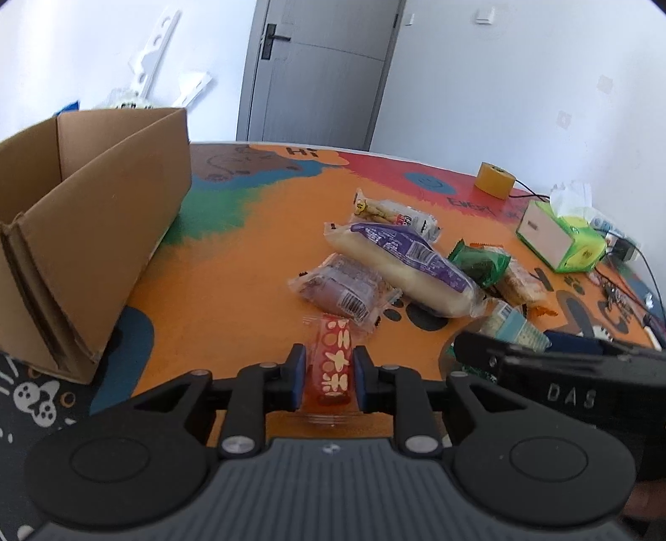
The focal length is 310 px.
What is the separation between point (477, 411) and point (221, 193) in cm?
31.4

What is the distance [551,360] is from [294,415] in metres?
0.122

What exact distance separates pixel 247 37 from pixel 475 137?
131.9cm

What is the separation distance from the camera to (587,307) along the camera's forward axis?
0.941 feet

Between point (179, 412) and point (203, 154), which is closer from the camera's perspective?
point (179, 412)

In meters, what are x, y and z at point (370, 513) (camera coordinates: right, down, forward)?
(0.006, 0.040, 0.040)

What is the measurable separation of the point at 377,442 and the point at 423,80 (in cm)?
170.0

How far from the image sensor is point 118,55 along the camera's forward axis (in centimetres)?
112.0

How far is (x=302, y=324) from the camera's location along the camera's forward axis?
190 mm

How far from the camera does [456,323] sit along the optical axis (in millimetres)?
218

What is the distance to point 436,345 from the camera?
0.197m

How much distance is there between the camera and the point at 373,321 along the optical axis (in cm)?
19.0

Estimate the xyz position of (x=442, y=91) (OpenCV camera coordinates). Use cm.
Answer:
(50.7, -83.8, 122.1)

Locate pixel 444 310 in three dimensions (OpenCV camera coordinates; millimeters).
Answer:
(77, 27, 205)

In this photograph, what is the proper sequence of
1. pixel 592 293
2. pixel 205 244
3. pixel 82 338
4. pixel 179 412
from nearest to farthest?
1. pixel 179 412
2. pixel 82 338
3. pixel 205 244
4. pixel 592 293

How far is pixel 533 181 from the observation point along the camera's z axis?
32.78 inches

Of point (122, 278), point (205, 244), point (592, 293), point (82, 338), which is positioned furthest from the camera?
point (592, 293)

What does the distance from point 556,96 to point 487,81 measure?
345 millimetres

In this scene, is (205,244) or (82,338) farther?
(205,244)

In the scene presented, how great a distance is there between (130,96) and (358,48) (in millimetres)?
1309

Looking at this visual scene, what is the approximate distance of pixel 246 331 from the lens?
0.176 meters

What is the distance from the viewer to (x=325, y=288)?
193 mm

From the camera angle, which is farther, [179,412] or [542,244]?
[542,244]
